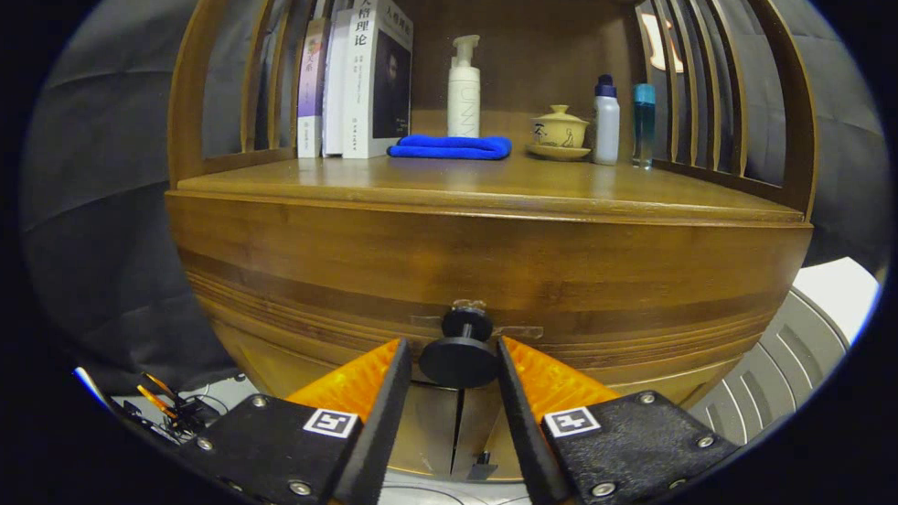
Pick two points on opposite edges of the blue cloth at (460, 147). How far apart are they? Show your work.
Physical size ≈ 14.0 cm
Edge pixels: (394, 146), (510, 148)
Apparent size = √((510 - 394)² + (148 - 146)²) = 116 px
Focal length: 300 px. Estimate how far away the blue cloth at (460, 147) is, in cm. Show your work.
Depth = focal length · physical size / apparent size = 300 · 14.0 / 116 = 36.2 cm
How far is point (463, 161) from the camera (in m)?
0.314
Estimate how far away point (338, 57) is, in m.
0.309
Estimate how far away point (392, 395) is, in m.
0.090
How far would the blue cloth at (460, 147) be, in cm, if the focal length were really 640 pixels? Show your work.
Depth = focal length · physical size / apparent size = 640 · 14.0 / 116 = 77.2 cm
